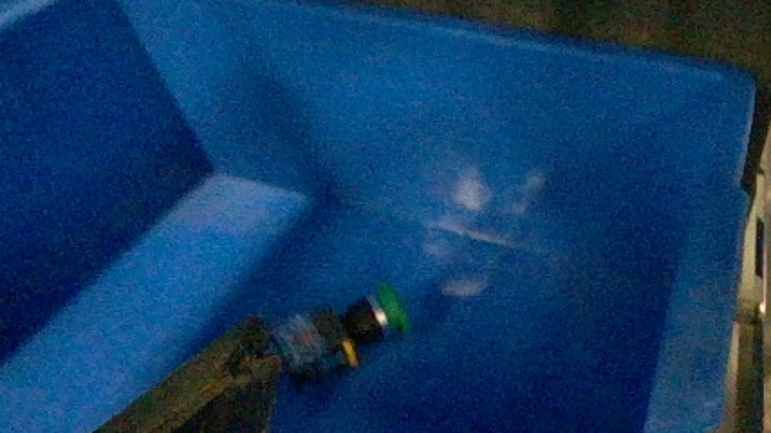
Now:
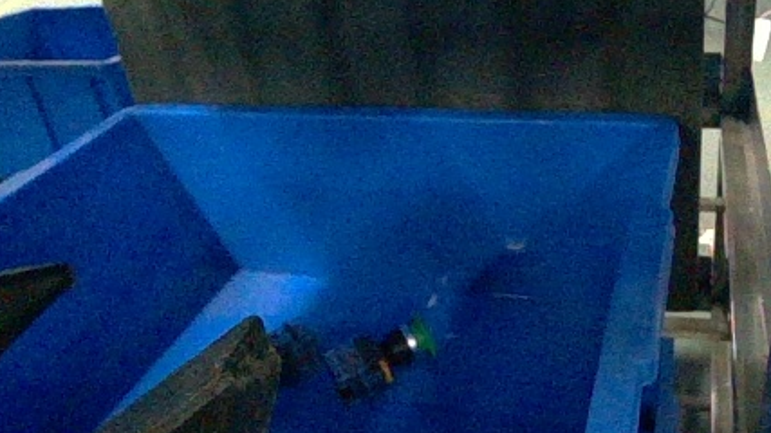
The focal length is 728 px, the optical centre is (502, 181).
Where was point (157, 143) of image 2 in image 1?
[129, 14]
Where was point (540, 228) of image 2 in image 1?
[565, 177]
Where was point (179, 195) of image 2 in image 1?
[151, 79]
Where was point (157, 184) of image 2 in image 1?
[126, 63]
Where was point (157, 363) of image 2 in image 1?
[108, 269]
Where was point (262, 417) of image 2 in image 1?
on the gripper
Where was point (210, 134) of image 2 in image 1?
[191, 13]
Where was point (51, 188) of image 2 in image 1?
out of view
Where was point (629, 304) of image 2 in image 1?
[688, 314]
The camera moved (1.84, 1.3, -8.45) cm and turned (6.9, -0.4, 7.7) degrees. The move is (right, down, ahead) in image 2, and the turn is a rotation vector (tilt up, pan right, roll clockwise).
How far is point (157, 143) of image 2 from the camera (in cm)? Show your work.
Match in image 1: (129, 14)
Lens distortion: small
Corrected for the turn = (129, 14) rotated by (-6.9, 0.4, -7.7) degrees = (128, 154)
Disparity in x = 128 - 157 = -29 px
Pixels from centre = 128 - 502 = -374 px
Depth = (focal length * move right - pixels from centre * move ahead) / disparity = (728 * 1.84 - (-374) * (-8.45)) / (-29) = (1339.52 - 3160.3) / (-29) = -1820.78 / (-29) = 62.8 cm
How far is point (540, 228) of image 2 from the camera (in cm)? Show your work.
Match in image 1: (565, 177)
Lens distortion: small
Corrected for the turn = (565, 177) rotated by (-6.9, 0.4, -7.7) degrees = (575, 256)
Disparity in x = 575 - 540 = 35 px
Pixels from centre = 575 - 502 = 73 px
Depth = (focal length * move right - pixels from centre * move ahead) / disparity = (728 * 1.84 - 73 * (-8.45)) / 35 = (1339.52 - (-616.85)) / 35 = 1956.37 / 35 = 55.9 cm
